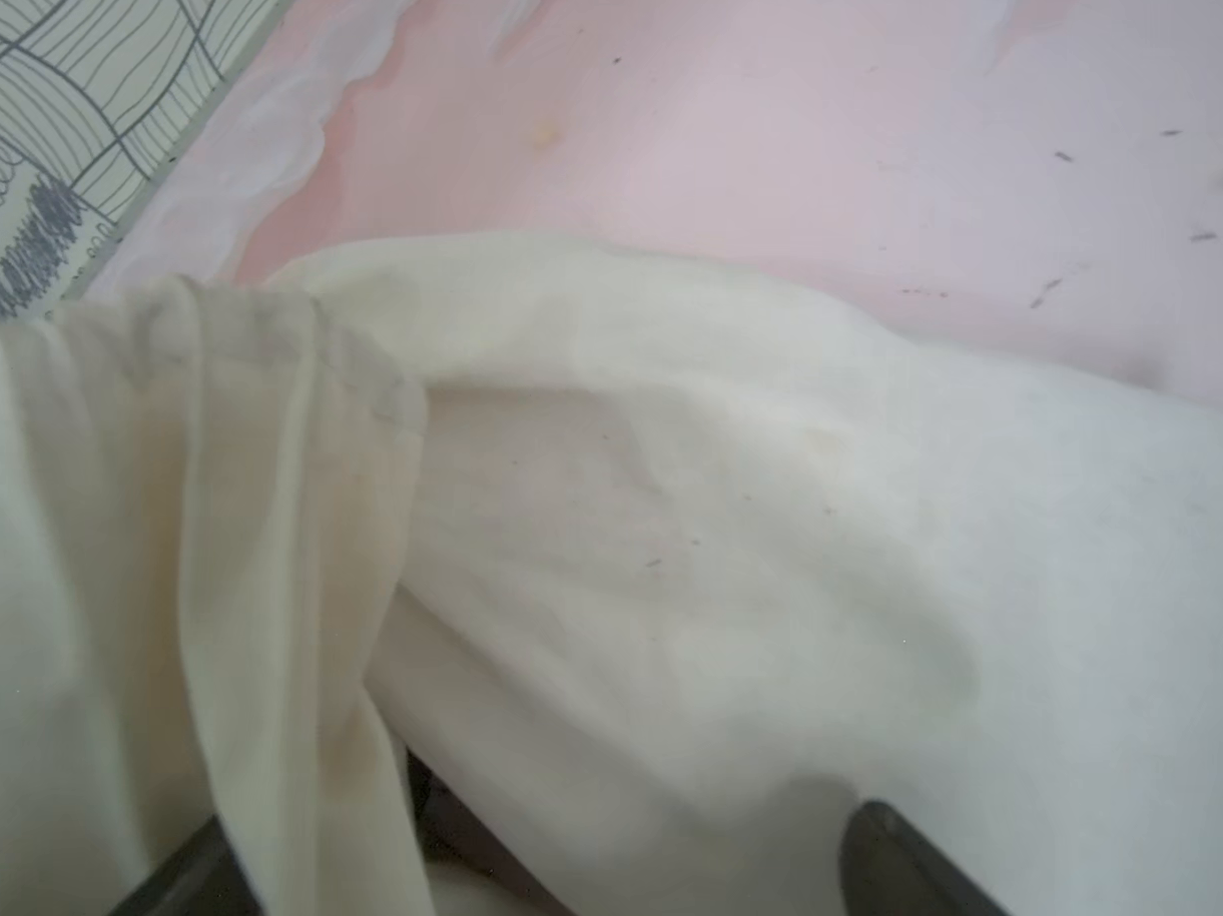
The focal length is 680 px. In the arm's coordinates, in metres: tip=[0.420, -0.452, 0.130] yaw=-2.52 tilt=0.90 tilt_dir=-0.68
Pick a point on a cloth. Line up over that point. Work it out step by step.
Cloth: at (722, 562)
Where the gripper would land: (590, 829)
Gap right in the image ≈ 0.026 m
Gap up in the image ≈ 0.038 m
Image right, in the arm's axes = (cos(yaw), sin(yaw)) = (cos(-2.52), sin(-2.52)) = (-0.813, -0.582)
Image up, in the arm's axes = (-sin(yaw), cos(yaw)) = (0.582, -0.813)
Move = gap right · image right + gap up · image up = 0.026 · (-0.813, -0.582) + 0.038 · (0.582, -0.813) = (0.001, -0.046) m
Goal = tip + move = (0.420, -0.452) + (0.001, -0.046) = (0.421, -0.498) m
Length of the move = √(0.001² + (-0.046)²) = 0.046 m
Lined up before the move (within 0.02 m)? 0.046 ≥ 0.02, so no
